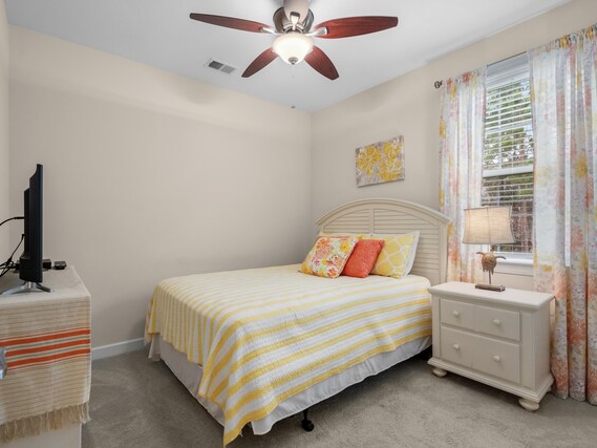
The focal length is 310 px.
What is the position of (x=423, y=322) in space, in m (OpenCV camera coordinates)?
(1.01, 0.80, 2.58)

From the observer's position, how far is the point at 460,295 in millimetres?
2306

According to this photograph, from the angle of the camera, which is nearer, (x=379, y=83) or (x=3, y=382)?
(x=3, y=382)

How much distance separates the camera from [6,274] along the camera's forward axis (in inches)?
69.3

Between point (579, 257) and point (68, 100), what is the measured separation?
4.09 m

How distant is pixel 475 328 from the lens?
2.24 meters

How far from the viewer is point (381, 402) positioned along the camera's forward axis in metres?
2.07

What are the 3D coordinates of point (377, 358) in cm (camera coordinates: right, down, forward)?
(54, 94, 220)

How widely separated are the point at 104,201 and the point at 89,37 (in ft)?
4.58

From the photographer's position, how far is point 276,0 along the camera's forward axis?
7.17ft

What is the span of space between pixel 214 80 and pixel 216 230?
5.41 feet

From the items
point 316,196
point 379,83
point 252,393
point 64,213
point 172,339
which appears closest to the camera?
point 252,393

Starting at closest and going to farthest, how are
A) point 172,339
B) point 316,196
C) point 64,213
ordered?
1. point 172,339
2. point 64,213
3. point 316,196

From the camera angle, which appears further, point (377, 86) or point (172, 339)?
point (377, 86)

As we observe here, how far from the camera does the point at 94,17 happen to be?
235cm

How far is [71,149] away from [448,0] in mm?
3200

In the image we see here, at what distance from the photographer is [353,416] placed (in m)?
1.92

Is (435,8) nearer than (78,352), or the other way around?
(78,352)

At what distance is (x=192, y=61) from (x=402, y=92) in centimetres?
216

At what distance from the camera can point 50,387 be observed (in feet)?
3.64

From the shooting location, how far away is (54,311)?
113 cm

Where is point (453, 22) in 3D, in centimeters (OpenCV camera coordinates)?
(122, -159, 252)

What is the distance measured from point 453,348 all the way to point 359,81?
2.80 meters
